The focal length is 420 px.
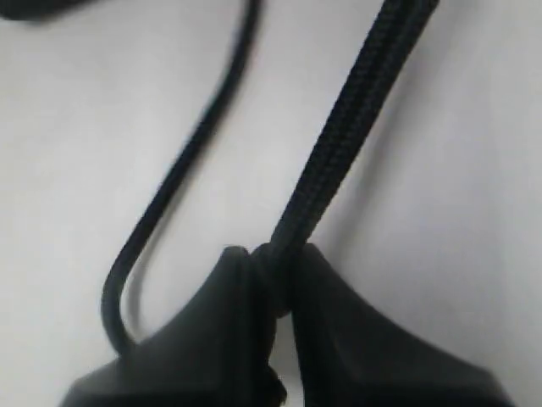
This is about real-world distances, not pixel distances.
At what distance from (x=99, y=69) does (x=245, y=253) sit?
134 mm

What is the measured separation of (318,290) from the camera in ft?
0.29

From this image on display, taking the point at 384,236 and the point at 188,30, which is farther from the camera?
the point at 188,30

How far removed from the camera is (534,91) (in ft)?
0.48

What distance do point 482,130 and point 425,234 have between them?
42mm

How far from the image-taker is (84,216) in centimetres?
18.8

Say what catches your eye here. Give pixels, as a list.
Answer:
- black cord [347,128]

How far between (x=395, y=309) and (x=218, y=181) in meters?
0.08

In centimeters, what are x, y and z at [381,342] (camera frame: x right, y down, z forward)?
(1.8, 2.5, 6.7)

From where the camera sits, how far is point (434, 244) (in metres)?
0.15

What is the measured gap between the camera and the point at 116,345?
0.17 meters

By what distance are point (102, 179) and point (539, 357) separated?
0.18 metres

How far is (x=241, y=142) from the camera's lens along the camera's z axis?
174 millimetres

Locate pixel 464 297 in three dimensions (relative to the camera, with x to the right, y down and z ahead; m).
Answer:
(0.066, 0.038, 0.143)

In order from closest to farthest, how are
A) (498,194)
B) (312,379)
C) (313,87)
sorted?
1. (312,379)
2. (498,194)
3. (313,87)

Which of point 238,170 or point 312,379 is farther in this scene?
point 238,170

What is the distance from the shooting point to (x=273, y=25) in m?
0.18

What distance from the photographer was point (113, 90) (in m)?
0.19
